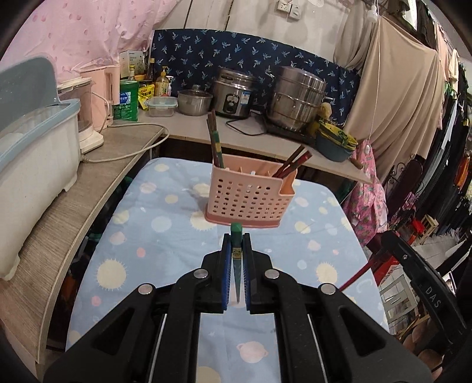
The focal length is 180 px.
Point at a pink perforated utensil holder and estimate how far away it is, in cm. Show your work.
Pixel: (256, 200)
Edge pixels: (210, 186), (291, 200)
Apparent size = √((291 - 210)² + (200 - 186)²) = 82 px
Actual size ≈ 18.0 cm
Depth = focal length · actual size / apparent size = 180 · 18.0 / 82 = 39.5 cm
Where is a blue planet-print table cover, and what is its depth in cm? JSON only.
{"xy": [158, 236], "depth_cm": 34.9}
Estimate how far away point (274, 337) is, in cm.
23.5
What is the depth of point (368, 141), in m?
1.042
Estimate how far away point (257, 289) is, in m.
0.072
